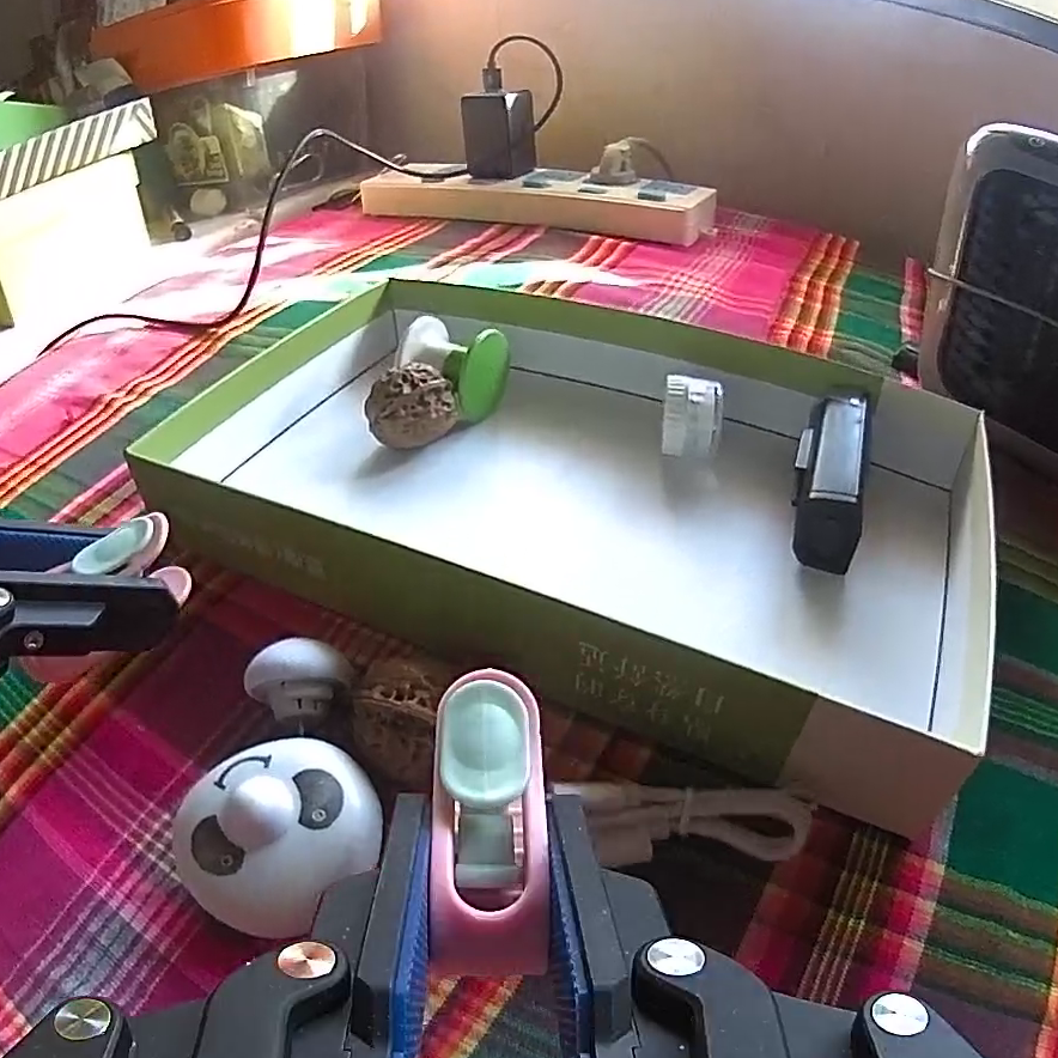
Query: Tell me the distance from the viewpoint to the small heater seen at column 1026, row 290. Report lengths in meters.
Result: Around 0.191m.
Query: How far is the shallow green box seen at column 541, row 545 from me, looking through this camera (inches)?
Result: Around 8.4in.
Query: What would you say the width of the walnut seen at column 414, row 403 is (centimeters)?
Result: Around 3.0cm.
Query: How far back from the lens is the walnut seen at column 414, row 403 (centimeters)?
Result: Around 23.5cm.
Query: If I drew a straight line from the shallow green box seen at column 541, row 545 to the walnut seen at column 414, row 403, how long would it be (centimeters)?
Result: Around 6.7cm.
